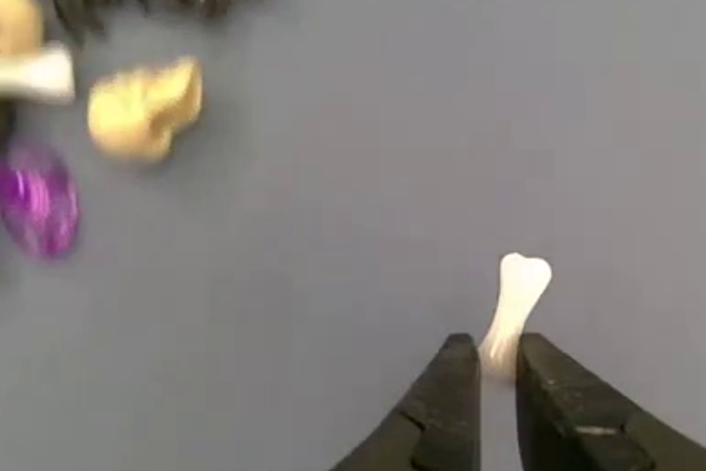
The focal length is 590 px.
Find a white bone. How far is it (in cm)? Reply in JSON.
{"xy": [524, 271], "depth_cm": 11.0}
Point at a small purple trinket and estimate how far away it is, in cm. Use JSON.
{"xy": [24, 179], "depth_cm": 12.0}
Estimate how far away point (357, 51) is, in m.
0.14
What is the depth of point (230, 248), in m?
0.13
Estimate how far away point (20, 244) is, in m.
0.12
